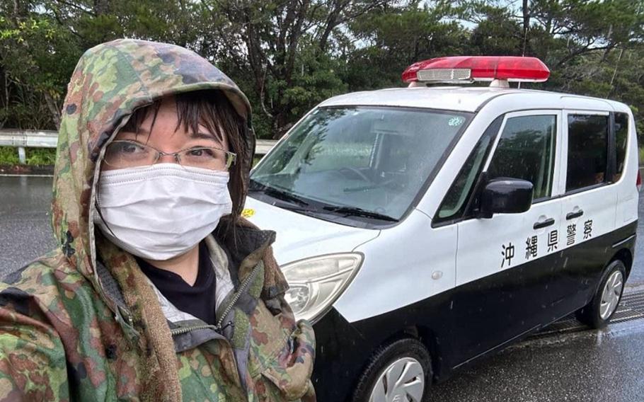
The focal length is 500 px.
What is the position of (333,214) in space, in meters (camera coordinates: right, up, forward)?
(0.06, -0.07, 2.68)

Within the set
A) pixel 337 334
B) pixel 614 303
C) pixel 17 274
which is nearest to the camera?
pixel 17 274

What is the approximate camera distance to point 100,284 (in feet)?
3.17

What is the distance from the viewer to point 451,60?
3910 mm

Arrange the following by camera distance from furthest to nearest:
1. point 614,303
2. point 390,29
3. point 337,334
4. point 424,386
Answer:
point 390,29 > point 614,303 > point 424,386 > point 337,334

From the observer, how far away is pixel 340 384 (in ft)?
7.50

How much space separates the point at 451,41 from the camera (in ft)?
49.0

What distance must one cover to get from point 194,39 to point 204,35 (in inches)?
10.1

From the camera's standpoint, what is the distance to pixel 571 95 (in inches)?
155

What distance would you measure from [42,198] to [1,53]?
4.78 metres

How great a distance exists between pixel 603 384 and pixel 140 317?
3405 mm

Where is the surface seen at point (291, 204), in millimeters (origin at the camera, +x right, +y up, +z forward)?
(-178, -18, 2879)

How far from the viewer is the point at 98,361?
92 centimetres

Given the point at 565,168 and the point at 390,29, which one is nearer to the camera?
the point at 565,168

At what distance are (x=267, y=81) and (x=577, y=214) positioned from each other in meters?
10.9

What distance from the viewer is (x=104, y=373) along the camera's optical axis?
922 mm

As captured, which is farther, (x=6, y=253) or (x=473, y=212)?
(x=6, y=253)

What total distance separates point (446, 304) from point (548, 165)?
1.39 meters

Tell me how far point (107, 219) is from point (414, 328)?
1873mm

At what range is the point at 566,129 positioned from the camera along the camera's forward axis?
11.6 feet

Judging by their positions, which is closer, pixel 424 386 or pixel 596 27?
pixel 424 386

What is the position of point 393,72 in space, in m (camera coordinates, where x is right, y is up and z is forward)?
(2.17, 3.93, 15.23)

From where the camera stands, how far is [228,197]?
137 cm
